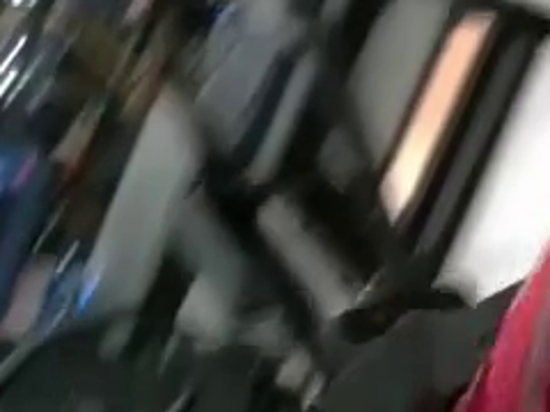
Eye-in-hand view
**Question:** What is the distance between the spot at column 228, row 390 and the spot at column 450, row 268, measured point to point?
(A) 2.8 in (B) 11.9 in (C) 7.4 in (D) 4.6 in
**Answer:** C

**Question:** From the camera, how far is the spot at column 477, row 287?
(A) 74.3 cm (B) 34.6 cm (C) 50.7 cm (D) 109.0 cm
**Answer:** C

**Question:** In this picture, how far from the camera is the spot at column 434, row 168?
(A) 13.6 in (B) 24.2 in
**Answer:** B

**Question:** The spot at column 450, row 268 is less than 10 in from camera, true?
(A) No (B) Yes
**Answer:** A

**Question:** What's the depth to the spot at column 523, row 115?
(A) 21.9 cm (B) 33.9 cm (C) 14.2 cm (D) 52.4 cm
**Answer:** D

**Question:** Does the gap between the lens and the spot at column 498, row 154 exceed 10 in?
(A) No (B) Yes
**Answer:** B

